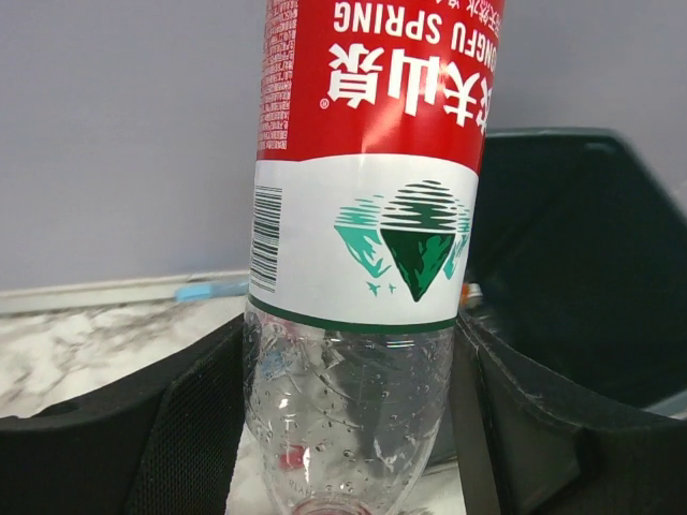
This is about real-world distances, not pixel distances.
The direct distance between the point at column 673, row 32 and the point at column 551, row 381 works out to 57.0 centimeters.
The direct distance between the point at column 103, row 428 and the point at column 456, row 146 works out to 8.1 centimeters.
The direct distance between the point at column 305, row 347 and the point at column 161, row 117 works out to 37.8 centimeters.
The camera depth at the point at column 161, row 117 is 42.0 centimeters.
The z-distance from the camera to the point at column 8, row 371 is 53.3 centimeters.
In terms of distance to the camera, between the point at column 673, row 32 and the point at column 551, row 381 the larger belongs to the point at column 673, row 32.
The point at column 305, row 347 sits 10.4 centimeters from the camera.
